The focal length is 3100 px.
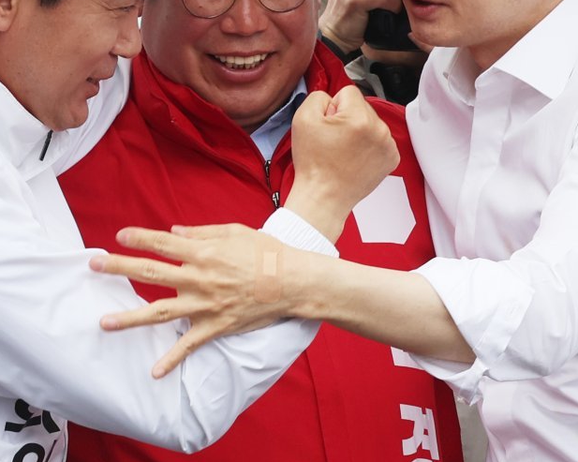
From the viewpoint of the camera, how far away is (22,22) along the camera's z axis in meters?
4.18

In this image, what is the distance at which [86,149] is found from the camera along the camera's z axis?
5036mm

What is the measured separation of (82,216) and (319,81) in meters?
0.62

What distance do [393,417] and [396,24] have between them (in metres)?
1.50

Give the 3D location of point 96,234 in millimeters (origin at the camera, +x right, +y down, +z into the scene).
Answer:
(-306, 6, 4945)

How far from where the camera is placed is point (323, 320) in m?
4.00

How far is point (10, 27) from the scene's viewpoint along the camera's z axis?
4186 millimetres

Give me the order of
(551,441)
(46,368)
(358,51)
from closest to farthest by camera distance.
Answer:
(46,368) < (551,441) < (358,51)

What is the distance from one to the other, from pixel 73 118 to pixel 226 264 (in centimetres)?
61

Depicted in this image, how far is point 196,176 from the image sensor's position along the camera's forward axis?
5135 millimetres

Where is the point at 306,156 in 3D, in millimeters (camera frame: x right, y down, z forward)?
(24, -101, 4237)

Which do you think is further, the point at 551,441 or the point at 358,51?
the point at 358,51

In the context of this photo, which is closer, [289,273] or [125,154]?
[289,273]

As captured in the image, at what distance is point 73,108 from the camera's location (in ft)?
14.4

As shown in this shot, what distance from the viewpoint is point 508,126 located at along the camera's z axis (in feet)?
15.7

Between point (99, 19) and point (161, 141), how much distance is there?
0.96 meters

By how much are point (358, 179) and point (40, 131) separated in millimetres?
450

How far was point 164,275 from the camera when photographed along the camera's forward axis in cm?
388

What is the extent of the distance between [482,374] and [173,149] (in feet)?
4.18

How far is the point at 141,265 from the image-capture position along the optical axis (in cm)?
386

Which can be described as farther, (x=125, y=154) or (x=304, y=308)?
(x=125, y=154)

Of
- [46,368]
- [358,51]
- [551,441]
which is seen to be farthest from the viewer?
[358,51]

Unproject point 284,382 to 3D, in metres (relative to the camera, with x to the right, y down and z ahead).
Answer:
(-0.01, 0.24, 4.87)
